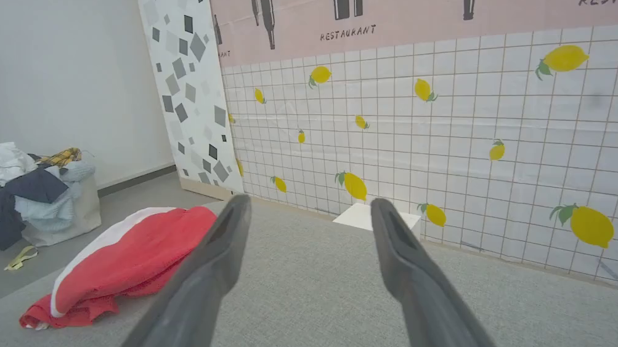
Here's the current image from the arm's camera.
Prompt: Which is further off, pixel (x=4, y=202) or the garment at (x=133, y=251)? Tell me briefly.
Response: Pixel (x=4, y=202), I'd say.

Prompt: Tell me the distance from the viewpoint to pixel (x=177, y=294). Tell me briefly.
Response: Approximately 6.6 cm.

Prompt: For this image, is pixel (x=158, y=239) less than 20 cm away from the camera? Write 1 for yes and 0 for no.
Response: 0

